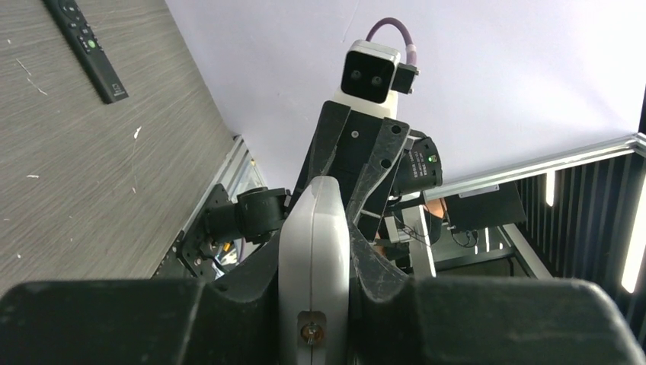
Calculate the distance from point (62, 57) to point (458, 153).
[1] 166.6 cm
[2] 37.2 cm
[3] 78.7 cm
3
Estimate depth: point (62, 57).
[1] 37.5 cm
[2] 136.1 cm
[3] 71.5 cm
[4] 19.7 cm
1
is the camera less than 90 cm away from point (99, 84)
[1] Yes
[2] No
1
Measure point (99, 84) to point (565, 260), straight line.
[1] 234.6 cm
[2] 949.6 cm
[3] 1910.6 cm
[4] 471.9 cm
4
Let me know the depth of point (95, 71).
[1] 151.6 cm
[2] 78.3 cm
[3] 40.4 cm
3
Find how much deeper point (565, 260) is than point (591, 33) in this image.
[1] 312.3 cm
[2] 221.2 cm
1
